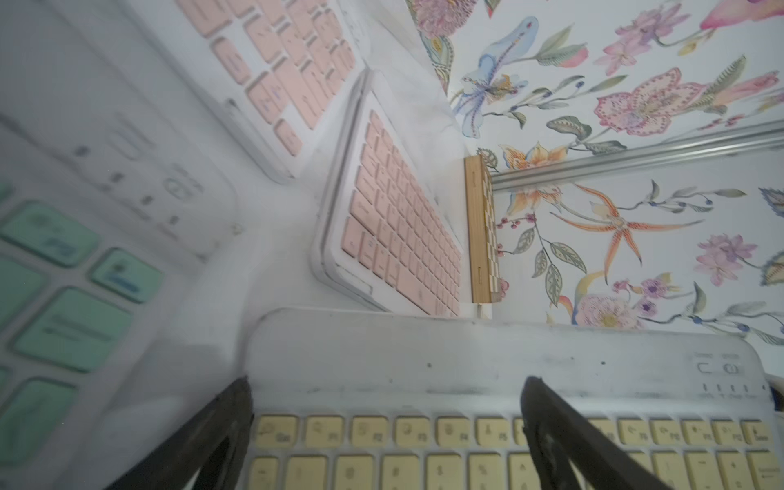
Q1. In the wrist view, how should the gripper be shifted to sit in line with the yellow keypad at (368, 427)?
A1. left: 0.7 cm / down: 1.5 cm

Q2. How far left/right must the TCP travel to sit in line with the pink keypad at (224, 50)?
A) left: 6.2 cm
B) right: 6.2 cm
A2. A

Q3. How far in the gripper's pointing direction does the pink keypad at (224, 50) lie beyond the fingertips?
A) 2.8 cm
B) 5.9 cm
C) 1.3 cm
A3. B

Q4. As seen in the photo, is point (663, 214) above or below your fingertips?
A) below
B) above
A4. B

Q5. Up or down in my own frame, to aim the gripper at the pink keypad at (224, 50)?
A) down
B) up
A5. B

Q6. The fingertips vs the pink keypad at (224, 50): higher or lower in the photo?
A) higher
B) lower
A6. B

